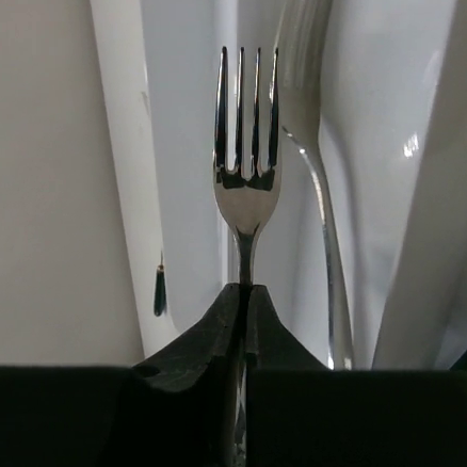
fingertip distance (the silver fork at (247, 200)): 3 cm
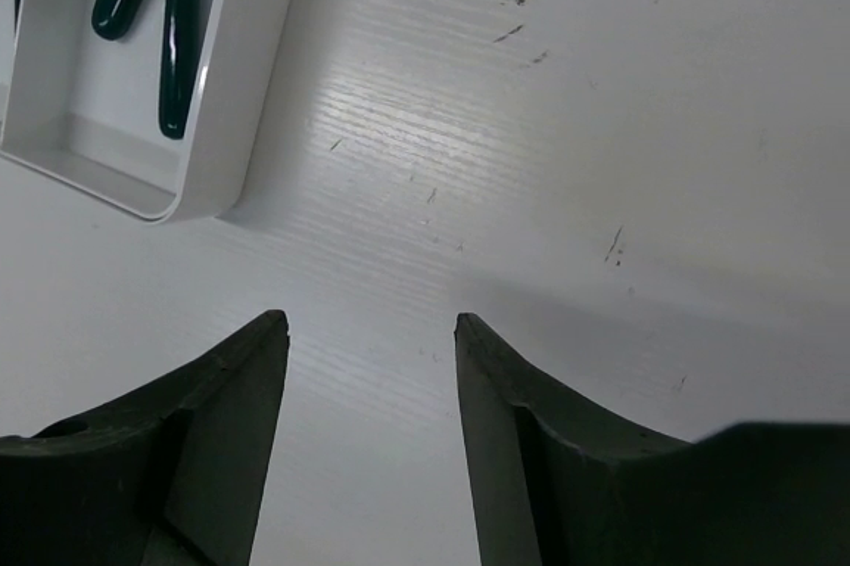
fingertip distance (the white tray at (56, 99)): 22 cm
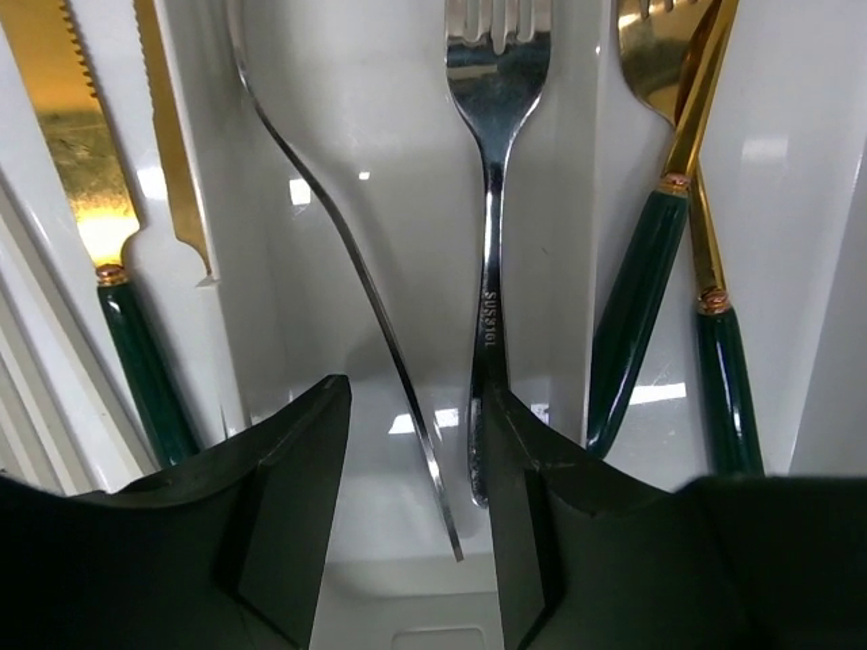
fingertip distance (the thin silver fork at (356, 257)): 4 cm
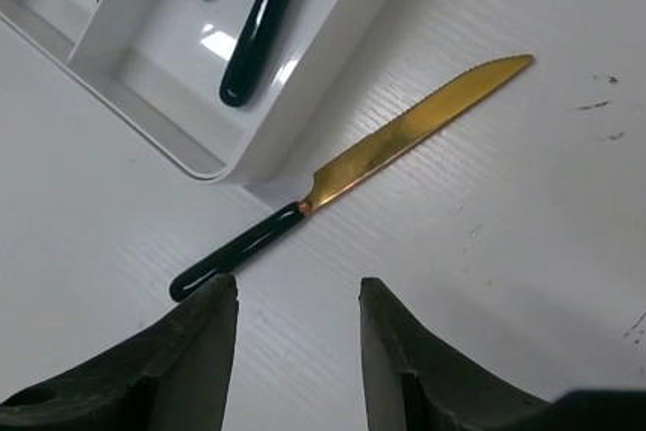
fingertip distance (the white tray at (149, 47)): 20 cm
